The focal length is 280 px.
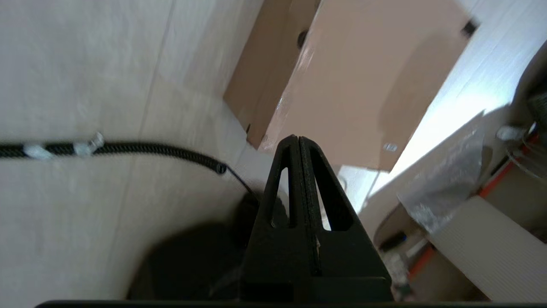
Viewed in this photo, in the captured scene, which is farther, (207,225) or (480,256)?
(480,256)

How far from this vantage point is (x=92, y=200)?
50.4 cm

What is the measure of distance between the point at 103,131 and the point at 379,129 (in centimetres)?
45.9

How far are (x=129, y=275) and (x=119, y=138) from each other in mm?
386

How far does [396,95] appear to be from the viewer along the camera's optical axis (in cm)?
46.2

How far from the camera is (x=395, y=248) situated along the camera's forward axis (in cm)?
113.3

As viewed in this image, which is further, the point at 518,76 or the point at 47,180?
the point at 518,76

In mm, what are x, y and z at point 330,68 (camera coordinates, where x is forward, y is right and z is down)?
(367, 76, -117)

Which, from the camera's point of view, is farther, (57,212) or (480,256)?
(480,256)

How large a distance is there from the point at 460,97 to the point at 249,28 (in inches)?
27.90

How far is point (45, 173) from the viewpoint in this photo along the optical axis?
1.437 feet

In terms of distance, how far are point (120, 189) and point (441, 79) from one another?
624 mm

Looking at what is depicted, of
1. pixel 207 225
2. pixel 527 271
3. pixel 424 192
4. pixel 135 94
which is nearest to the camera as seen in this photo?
pixel 135 94

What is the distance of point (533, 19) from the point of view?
2.469 ft

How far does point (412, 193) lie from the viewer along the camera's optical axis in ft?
3.41

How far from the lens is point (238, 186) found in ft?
2.11

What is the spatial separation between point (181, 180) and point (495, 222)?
3.448 feet

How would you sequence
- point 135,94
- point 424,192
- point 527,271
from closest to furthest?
point 135,94
point 527,271
point 424,192

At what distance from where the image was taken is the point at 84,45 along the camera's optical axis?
36.3 cm

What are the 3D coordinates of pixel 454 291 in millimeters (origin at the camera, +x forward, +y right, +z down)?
(1150, 764, 563)

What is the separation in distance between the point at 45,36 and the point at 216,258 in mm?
463

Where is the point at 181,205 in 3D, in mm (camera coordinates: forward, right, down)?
(603, -199, 106)

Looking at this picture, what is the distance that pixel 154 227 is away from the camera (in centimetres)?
60.7
